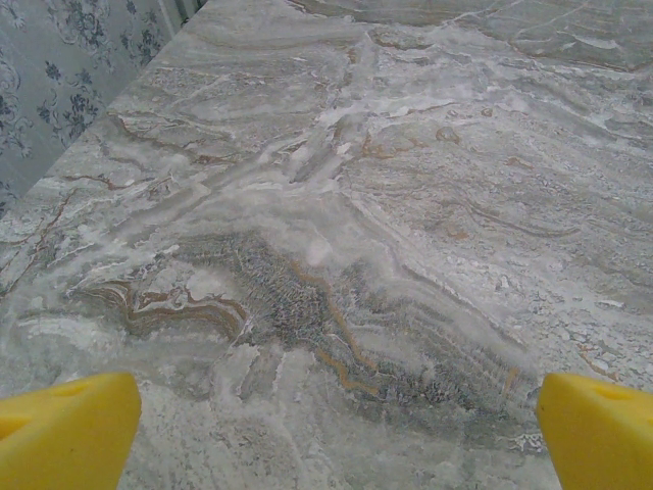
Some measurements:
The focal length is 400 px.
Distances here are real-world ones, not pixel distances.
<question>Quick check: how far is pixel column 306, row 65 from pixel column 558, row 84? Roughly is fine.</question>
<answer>17 cm</answer>
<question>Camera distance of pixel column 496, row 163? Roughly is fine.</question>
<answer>22 cm</answer>
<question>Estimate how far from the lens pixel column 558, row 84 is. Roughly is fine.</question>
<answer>26 cm</answer>
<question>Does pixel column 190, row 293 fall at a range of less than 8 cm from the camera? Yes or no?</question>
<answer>No</answer>
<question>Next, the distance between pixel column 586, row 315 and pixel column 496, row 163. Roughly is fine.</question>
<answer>9 cm</answer>
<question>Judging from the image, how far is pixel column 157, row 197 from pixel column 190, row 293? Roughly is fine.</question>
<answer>7 cm</answer>
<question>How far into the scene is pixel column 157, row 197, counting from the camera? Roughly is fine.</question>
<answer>22 cm</answer>
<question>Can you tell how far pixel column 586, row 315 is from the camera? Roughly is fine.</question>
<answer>16 cm</answer>
